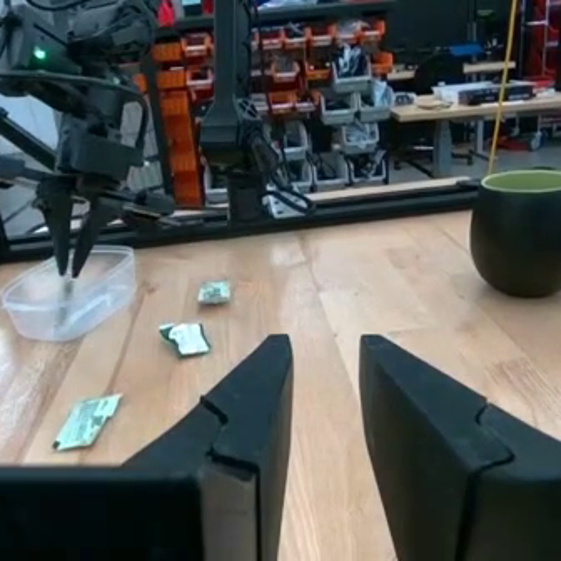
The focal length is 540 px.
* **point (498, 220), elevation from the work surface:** 8cm
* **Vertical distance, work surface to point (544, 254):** 5cm
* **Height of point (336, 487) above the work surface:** 0cm
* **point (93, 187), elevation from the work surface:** 13cm
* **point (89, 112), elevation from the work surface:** 20cm
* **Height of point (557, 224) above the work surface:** 7cm
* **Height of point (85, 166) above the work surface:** 16cm
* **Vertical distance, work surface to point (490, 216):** 8cm
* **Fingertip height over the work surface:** 19cm
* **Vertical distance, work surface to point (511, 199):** 10cm
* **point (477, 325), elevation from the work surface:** 0cm
